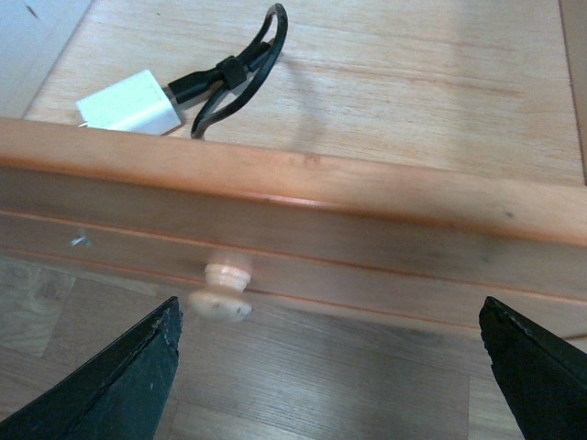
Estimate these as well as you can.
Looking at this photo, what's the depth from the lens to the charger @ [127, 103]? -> 20.5 cm or so.
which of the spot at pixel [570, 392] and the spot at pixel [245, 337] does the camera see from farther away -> Looks like the spot at pixel [245, 337].
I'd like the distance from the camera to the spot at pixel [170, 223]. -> The spot at pixel [170, 223] sits about 10.6 cm away.
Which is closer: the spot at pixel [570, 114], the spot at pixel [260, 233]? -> The spot at pixel [260, 233] is nearer the lens.
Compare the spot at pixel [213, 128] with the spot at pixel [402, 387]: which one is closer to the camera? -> Pretty sure it's the spot at pixel [213, 128].
